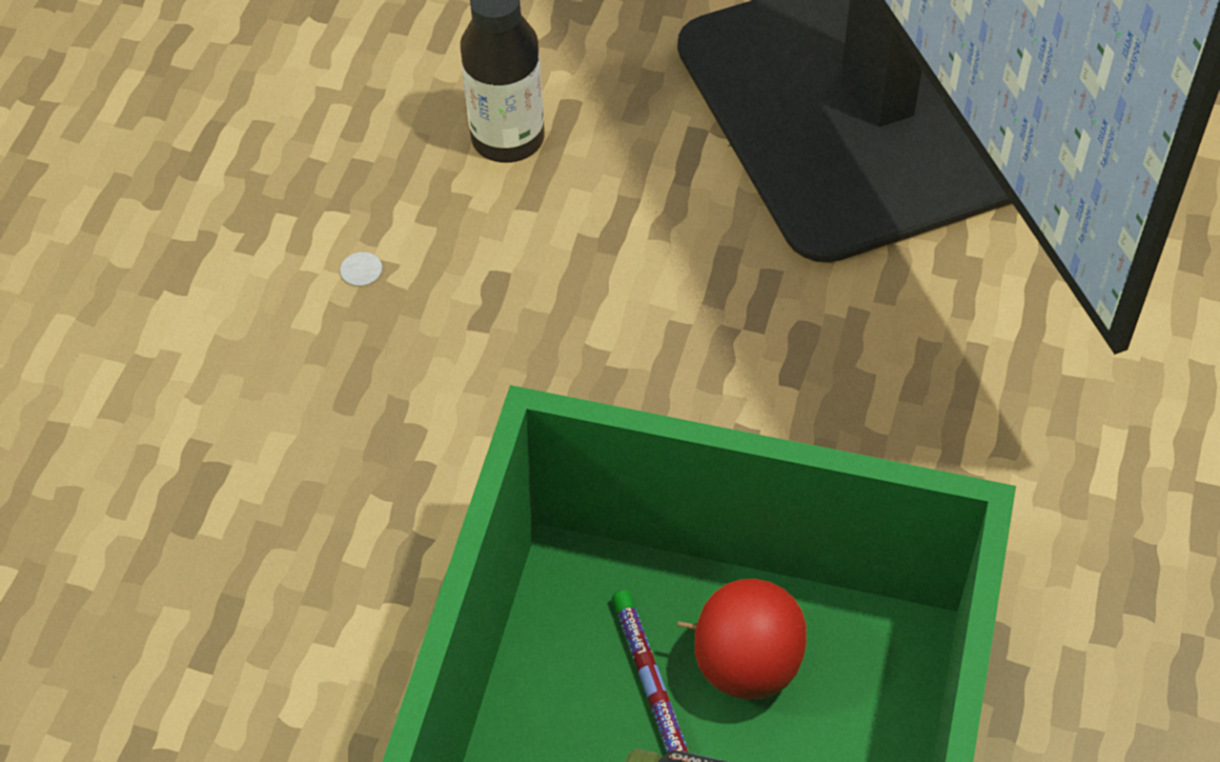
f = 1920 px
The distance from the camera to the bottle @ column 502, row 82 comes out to 116.7 centimetres.
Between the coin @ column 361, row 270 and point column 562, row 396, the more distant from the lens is the coin @ column 361, row 270.
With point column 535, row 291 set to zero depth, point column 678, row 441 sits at -20.2 centimetres.
